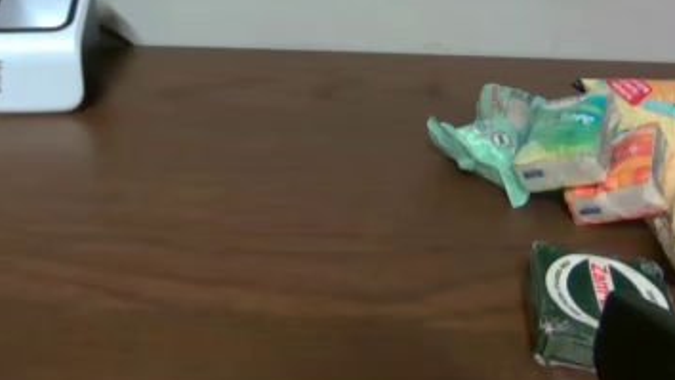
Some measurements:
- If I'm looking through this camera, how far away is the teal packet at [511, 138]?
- 434 mm
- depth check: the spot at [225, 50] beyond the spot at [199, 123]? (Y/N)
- Y
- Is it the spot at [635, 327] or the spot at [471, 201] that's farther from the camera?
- The spot at [471, 201]
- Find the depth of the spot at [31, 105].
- 470 mm
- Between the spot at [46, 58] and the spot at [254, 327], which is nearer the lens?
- The spot at [254, 327]
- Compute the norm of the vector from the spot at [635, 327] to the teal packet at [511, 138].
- 359 mm
